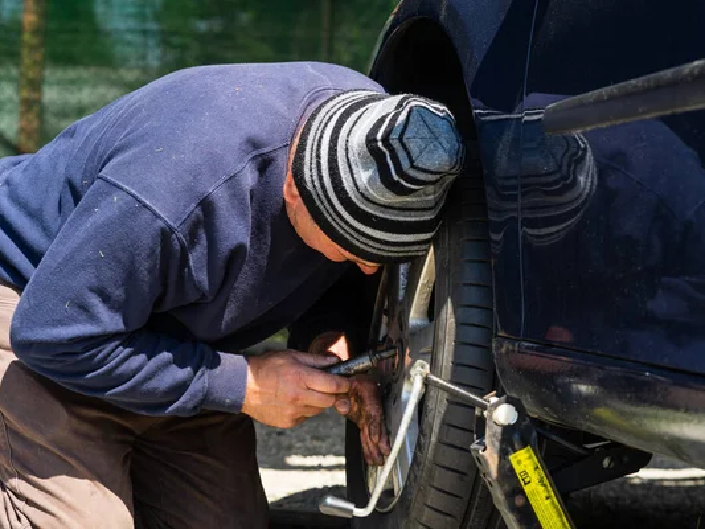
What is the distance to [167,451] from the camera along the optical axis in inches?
99.8

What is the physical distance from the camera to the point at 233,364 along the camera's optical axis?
6.81 feet

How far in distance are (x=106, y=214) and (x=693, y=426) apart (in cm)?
107

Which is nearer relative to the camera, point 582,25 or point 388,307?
point 582,25

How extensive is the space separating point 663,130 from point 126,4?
361 cm

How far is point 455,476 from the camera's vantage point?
1802 mm

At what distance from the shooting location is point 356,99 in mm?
1867

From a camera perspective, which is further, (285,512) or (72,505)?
(285,512)

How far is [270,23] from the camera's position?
14.7ft

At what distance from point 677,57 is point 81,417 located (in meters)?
1.54

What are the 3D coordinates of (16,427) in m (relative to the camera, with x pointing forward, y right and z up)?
(2.22, -0.73, -0.36)

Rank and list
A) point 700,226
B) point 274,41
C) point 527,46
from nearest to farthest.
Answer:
point 700,226 → point 527,46 → point 274,41

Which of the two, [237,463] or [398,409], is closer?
[398,409]

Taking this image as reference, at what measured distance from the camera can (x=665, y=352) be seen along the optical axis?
4.27 ft

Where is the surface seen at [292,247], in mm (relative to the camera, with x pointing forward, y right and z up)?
(2041, -120, 33)

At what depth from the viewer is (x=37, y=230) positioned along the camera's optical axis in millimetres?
2125

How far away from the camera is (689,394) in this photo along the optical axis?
4.13 feet

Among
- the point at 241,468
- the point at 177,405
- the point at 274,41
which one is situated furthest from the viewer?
the point at 274,41

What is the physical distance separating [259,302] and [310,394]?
0.22 m

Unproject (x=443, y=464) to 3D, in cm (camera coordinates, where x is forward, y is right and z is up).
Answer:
(180, 16, -36)

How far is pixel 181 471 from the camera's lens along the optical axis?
2533 millimetres

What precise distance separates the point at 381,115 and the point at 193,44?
9.64 ft

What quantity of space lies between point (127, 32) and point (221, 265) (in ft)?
9.39
